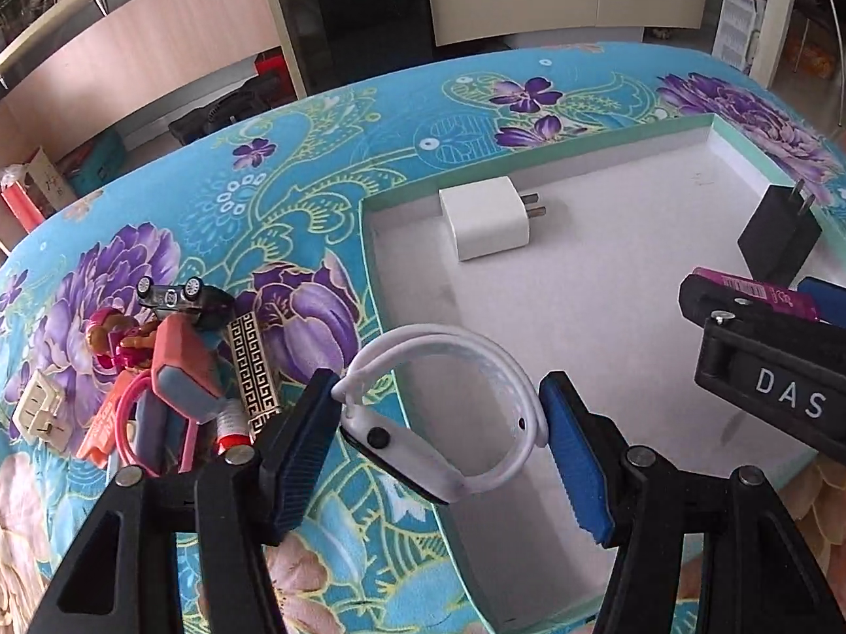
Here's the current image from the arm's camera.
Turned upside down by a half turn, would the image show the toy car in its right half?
Yes
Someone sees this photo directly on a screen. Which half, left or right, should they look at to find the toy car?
Left
